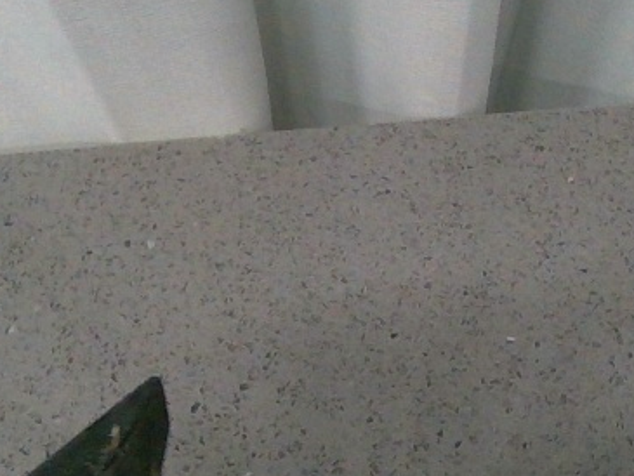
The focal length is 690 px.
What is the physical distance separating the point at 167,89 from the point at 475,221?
0.147m

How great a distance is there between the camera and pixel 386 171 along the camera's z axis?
1.037 feet

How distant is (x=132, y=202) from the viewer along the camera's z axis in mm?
317

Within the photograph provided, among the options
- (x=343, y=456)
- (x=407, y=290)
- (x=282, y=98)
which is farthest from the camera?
(x=282, y=98)

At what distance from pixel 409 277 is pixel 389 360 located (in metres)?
0.038

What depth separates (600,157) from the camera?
31.2cm

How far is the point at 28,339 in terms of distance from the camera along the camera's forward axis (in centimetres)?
28.5

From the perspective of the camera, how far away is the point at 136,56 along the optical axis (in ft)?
0.952

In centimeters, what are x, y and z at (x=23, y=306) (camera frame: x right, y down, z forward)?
(-12.1, 2.8, 29.3)

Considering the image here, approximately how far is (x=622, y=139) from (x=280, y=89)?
0.170 metres

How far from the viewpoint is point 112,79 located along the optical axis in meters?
0.299

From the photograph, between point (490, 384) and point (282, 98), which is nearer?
point (490, 384)

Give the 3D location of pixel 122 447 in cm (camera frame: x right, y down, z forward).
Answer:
(-2.3, 2.5, 8.4)

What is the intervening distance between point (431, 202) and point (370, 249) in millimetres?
36

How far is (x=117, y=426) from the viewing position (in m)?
0.088

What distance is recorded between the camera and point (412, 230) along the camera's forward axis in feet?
0.977

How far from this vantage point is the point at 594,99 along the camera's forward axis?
35.8 centimetres

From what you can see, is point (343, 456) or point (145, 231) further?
point (145, 231)

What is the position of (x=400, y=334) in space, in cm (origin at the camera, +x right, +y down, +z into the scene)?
(3.3, 3.8, 27.2)

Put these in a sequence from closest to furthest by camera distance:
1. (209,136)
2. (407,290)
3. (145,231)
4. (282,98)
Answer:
(407,290) → (145,231) → (209,136) → (282,98)

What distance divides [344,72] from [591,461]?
0.207m

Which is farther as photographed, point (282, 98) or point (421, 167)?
point (282, 98)

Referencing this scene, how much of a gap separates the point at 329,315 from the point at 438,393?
0.176 feet
